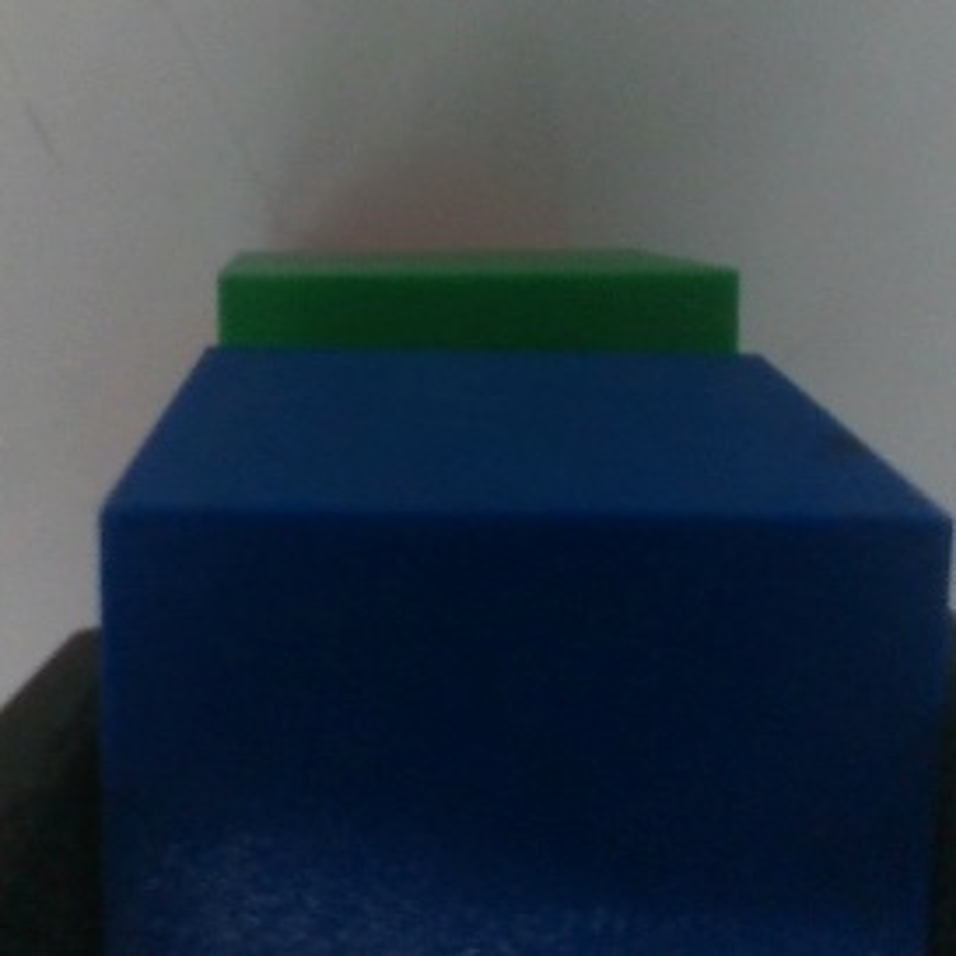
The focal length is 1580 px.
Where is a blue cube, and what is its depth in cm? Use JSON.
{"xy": [523, 642], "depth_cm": 11.3}
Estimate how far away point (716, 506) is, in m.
0.12
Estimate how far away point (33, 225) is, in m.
0.24
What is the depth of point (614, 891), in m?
0.11
